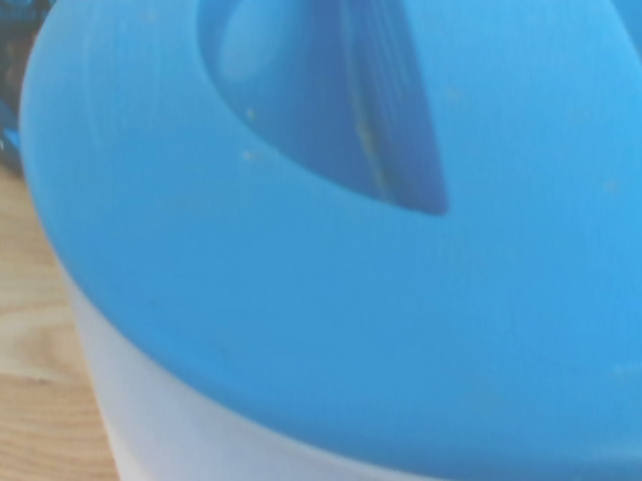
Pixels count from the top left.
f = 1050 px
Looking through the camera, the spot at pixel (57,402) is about 401 millimetres away.
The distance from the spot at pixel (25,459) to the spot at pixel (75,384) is 35 millimetres.
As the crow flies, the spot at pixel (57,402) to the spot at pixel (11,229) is 95 millimetres.
